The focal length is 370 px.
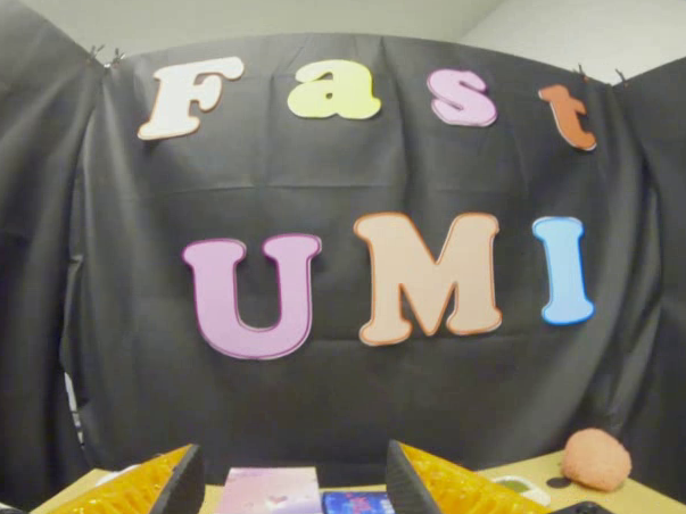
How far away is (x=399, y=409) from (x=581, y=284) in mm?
626

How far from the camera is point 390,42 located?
0.94 meters

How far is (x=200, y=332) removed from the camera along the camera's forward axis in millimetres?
777

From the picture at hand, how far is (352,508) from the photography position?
17.72 inches

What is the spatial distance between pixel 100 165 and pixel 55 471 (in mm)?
875

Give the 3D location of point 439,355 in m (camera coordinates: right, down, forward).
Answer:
(0.229, 0.254, 0.817)

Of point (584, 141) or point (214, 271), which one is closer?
point (214, 271)

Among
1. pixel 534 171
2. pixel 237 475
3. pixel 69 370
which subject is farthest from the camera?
pixel 534 171

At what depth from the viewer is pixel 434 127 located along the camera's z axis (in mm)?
892

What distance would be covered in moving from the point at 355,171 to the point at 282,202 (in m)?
0.19

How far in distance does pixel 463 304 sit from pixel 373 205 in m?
0.33

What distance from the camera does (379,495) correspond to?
0.51m

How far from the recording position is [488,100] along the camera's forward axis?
92.6cm

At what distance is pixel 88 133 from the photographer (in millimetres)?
782

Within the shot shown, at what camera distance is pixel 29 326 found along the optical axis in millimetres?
568

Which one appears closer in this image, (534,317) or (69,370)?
(69,370)

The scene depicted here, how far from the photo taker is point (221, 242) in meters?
0.81

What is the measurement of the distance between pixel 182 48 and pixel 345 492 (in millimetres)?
1335

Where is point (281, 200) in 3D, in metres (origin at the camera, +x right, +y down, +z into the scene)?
(-0.136, -0.149, 0.830)

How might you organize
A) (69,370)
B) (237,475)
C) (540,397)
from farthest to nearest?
(540,397) → (69,370) → (237,475)

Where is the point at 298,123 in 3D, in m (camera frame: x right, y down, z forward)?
(-0.100, -0.381, 0.863)

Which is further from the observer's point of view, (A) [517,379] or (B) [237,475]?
(A) [517,379]

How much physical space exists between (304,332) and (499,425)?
57.0 cm
